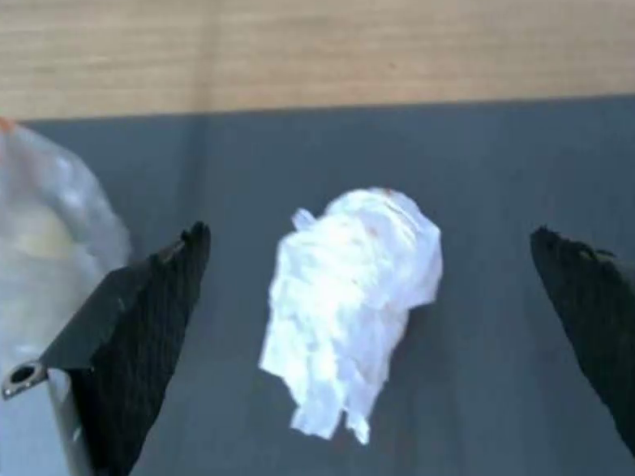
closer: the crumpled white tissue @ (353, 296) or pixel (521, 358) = The crumpled white tissue @ (353, 296).
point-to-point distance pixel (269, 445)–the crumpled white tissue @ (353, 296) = 6.4 centimeters.
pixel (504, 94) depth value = 24.2 centimeters.
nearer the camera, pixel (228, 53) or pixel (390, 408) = Pixel (390, 408).
